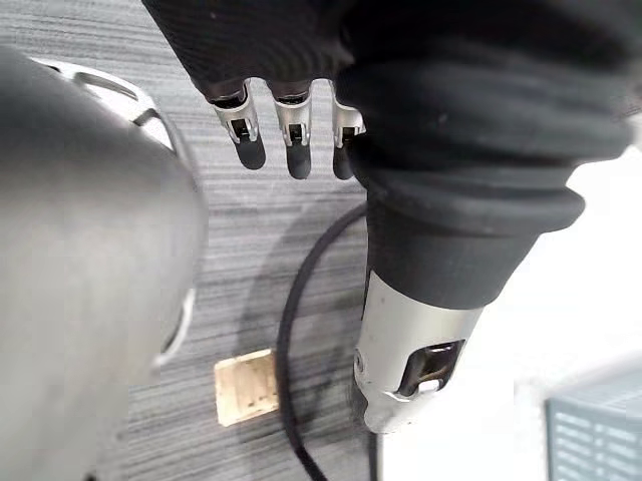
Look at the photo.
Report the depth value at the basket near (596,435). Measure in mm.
296 millimeters
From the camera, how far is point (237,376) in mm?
560 millimeters
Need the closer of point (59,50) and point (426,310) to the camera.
point (426,310)
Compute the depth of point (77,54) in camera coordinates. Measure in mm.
519 millimeters
